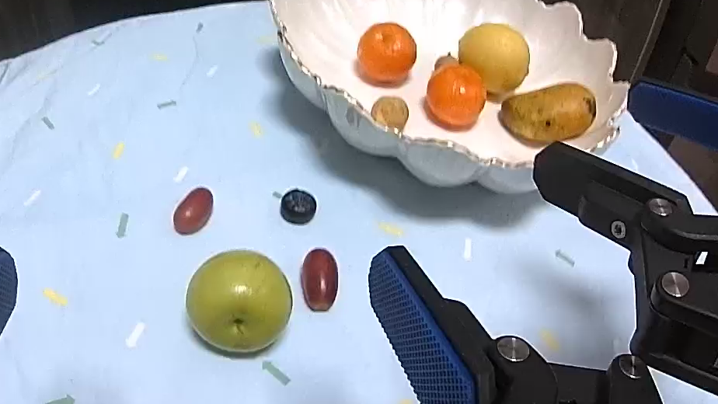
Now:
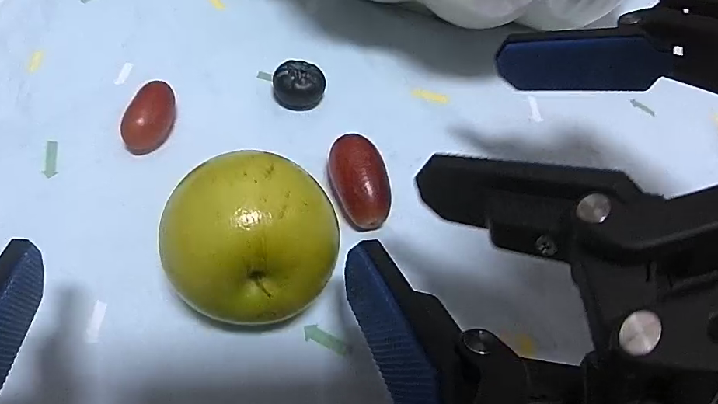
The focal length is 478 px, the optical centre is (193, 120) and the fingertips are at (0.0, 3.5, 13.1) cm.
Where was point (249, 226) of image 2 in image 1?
[238, 293]
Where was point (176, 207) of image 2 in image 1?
[200, 275]
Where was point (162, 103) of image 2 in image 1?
[204, 204]
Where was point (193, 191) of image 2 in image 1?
[211, 268]
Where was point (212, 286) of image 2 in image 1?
[211, 324]
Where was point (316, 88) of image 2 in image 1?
[309, 211]
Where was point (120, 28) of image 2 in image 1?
[183, 138]
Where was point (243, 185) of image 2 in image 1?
[239, 270]
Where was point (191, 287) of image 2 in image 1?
[199, 323]
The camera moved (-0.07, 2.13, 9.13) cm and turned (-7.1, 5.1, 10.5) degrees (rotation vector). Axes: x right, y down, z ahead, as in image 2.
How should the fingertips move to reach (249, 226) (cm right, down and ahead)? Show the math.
Same point in image 1: (238, 293)
Lens distortion: too large to triangulate
Estimated depth ≈ 10.9 cm
Right of the camera = (x - centre x) × depth / focal length = (249 - 193) × 10.9 / 478 = 1.3 cm
Down from the camera = (y - centre y) × depth / focal length = (226 - 120) × 10.9 / 478 = 2.4 cm
Offset = (right, down, depth) - fingertips = (1.3, 2.4, 10.9) - (0.0, 3.5, 13.1) = (1.3, -1.1, -2.2) cm
Between the fingers? maybe
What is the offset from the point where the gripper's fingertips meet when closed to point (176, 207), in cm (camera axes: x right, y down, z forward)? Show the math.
Same point in image 1: (200, 275)
Lens distortion: small
Corrected for the turn = (200, 275) rotated by (7.1, -5.1, -10.5) degrees = (180, 212)
Parallax in y = 212 - 207 = 5 px, too small to triangulate
Estimated depth ≈ 11.8 cm
Right of the camera = (x - centre x) × depth / focal length = (176 - 193) × 11.8 / 478 = -0.4 cm
Down from the camera = (y - centre y) × depth / focal length = (207 - 120) × 11.8 / 478 = 2.1 cm
Offset = (right, down, depth) - fingertips = (-0.4, 2.1, 11.8) - (0.0, 3.5, 13.1) = (-0.4, -1.4, -1.3) cm
Between the fingers? maybe
